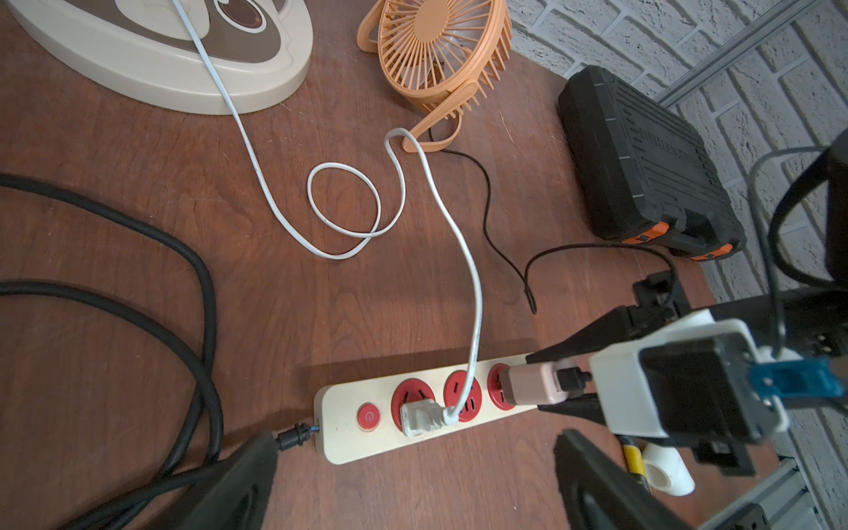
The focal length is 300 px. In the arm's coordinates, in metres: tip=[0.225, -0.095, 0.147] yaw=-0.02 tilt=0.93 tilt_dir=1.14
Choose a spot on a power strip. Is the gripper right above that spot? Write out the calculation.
Power strip: at (357, 433)
Spot straight below the gripper: (334, 415)
Offset right in the picture ≈ 0.016 m
Offset up in the picture ≈ -0.011 m
Picture right, in the arm's axes = (cos(yaw), sin(yaw)) = (cos(-0.02), sin(-0.02)) = (1.000, -0.020)
Picture up, in the arm's axes = (-sin(yaw), cos(yaw)) = (0.020, 1.000)
Move = offset right × picture right + offset up × picture up = 0.016 × (1.000, -0.020) + (-0.011) × (0.020, 1.000) = (0.016, -0.011) m
New position = tip + move = (0.225, -0.095) + (0.016, -0.011) = (0.241, -0.106) m
Distance to move = √(0.016² + (-0.011)²) = 0.019 m
Lined up (within 0.02 m)? 0.019 < 0.02, so yes
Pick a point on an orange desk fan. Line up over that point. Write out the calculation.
Orange desk fan: at (443, 47)
Spot straight below the gripper: (334, 415)
Offset right in the picture ≈ 0.061 m
Offset up in the picture ≈ 0.295 m
Picture right, in the arm's axes = (cos(yaw), sin(yaw)) = (cos(-0.02), sin(-0.02)) = (1.000, -0.020)
Picture up, in the arm's axes = (-sin(yaw), cos(yaw)) = (0.020, 1.000)
Move = offset right × picture right + offset up × picture up = 0.061 × (1.000, -0.020) + 0.295 × (0.020, 1.000) = (0.067, 0.294) m
New position = tip + move = (0.225, -0.095) + (0.067, 0.294) = (0.292, 0.199) m
Distance to move = √(0.067² + 0.294²) = 0.302 m
Lined up before the move (within 0.02 m)? 0.302 ≥ 0.02, so no
